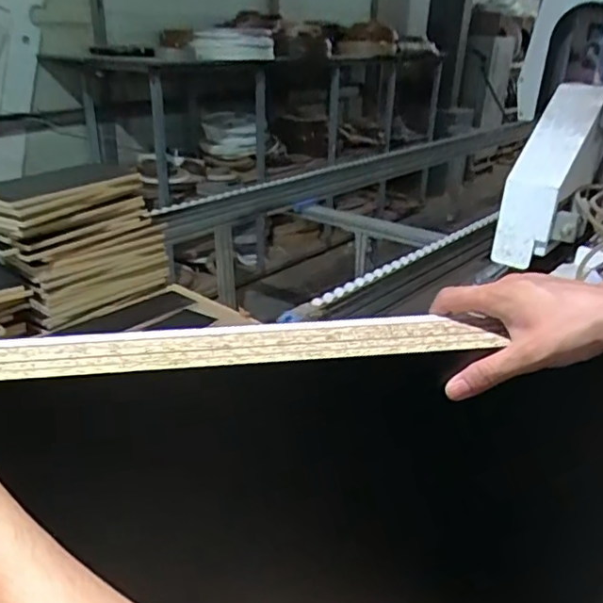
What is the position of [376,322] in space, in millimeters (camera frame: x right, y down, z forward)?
(61, 18, 489)

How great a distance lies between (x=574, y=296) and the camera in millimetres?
443

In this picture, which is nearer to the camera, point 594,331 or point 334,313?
point 594,331

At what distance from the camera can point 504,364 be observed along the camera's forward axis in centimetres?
44.0

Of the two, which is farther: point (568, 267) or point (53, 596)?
point (568, 267)

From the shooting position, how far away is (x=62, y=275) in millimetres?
1399

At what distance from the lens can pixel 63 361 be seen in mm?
416

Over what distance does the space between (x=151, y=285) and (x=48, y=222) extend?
36.3 centimetres

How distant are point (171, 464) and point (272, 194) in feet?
6.245

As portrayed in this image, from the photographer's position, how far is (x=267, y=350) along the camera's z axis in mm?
440

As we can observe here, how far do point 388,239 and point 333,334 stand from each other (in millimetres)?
2181

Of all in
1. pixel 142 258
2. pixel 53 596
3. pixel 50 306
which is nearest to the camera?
pixel 53 596

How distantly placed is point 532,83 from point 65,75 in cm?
189.3

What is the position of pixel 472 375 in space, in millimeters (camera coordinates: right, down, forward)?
(127, 56, 449)

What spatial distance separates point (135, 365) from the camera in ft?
1.359

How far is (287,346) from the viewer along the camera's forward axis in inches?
17.64

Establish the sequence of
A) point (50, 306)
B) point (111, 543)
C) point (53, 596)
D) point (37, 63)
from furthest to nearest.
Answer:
point (37, 63)
point (50, 306)
point (111, 543)
point (53, 596)

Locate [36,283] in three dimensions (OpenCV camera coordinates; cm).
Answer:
(-60.3, -4.1, 134.9)

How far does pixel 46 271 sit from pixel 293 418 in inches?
36.55

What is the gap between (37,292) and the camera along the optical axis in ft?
4.361

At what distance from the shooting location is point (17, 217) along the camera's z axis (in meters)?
1.256

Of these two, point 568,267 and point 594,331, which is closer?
point 594,331

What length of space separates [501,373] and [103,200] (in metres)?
1.228
